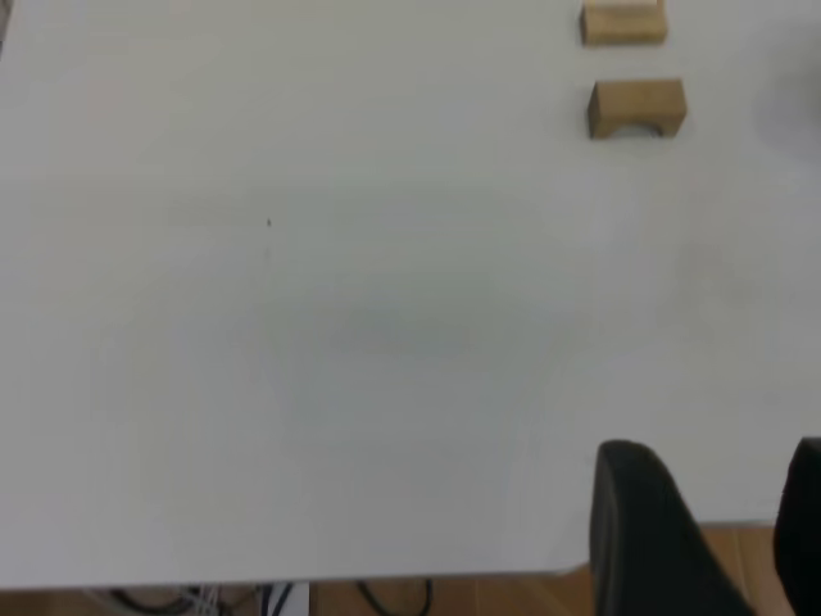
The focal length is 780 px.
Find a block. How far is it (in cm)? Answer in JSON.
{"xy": [654, 103], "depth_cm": 55.6}
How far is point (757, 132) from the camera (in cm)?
58.2
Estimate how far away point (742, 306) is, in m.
0.524
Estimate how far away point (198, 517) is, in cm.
47.2
